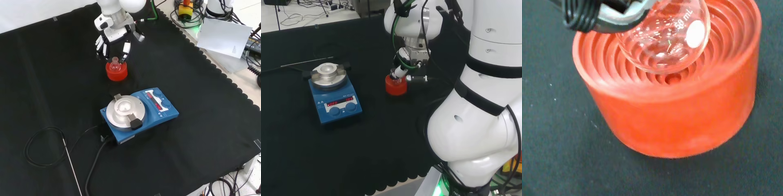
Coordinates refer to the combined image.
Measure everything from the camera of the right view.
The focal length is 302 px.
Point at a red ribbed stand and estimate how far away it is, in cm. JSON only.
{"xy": [679, 112], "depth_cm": 13.0}
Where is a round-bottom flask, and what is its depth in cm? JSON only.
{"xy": [667, 34], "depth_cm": 14.3}
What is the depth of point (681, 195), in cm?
15.0
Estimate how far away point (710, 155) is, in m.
0.159
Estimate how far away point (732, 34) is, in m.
0.152
